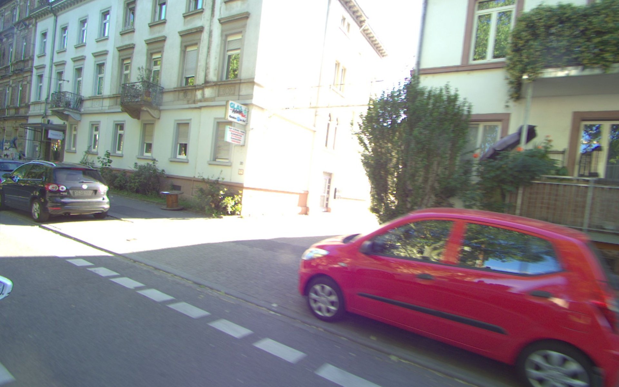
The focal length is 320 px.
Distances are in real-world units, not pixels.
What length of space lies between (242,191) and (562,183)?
1036 cm

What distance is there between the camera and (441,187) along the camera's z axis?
784 centimetres

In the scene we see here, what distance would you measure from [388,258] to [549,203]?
17.3 feet

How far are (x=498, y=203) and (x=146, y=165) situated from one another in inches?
649

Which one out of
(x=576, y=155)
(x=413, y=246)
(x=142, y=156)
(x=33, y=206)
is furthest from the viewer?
(x=142, y=156)

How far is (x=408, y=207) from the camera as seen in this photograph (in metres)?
9.68

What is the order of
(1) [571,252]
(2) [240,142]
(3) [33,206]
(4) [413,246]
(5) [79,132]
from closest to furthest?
(1) [571,252]
(4) [413,246]
(3) [33,206]
(2) [240,142]
(5) [79,132]

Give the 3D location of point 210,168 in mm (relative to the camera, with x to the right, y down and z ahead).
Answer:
(-4519, -1445, 14242)

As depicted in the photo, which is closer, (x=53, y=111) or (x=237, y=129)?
(x=237, y=129)

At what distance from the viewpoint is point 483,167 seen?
347 inches

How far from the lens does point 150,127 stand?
1722cm

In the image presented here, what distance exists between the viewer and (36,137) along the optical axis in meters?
25.1

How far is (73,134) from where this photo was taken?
21.9 m

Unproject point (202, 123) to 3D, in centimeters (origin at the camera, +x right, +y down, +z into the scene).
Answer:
(-497, -349, 1458)

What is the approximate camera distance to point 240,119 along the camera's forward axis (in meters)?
12.8

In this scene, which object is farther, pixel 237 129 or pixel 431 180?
pixel 237 129

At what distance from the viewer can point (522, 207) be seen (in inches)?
275

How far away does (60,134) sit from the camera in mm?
21990

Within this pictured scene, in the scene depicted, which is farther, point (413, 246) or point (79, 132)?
point (79, 132)

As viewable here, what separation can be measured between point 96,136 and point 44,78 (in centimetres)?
855

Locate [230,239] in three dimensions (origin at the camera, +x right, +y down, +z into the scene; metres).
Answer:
(-2.16, 0.95, 8.49)

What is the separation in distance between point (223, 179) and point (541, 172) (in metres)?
10.1

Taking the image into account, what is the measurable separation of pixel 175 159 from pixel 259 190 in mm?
4939
